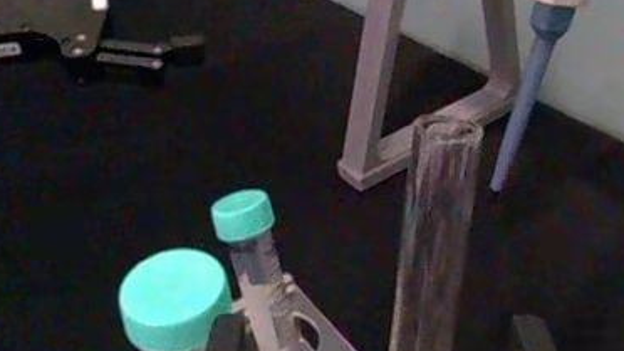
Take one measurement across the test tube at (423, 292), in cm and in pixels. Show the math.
Actual size ≈ 1.8 cm
Endpoints: (396, 289), (459, 297)
Size in the image = √((459 − 396)² + (297 − 289)²) = 64 px
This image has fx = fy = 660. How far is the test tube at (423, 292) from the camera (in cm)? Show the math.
Distance from the camera = focal length × actual size / size in the image = 660 × 1.8 / 64 = 18.6 cm
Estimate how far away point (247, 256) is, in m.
0.242
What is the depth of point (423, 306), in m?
0.182
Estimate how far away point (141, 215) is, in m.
0.424
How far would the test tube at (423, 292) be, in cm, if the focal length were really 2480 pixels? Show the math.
Distance from the camera = focal length × actual size / size in the image = 2480 × 1.8 / 64 = 69.8 cm
